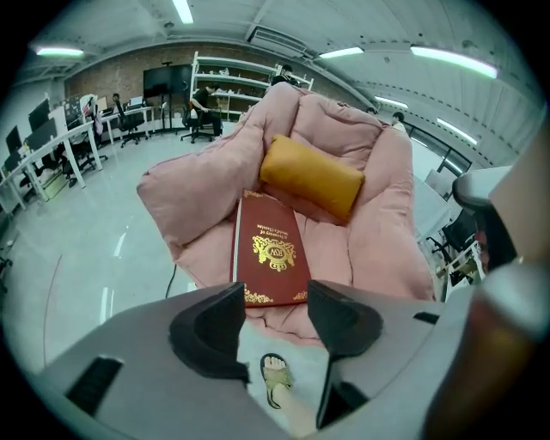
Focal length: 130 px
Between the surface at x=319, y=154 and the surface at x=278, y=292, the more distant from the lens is the surface at x=319, y=154.
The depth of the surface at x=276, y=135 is 0.407m.
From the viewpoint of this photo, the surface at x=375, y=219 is 0.299m away.
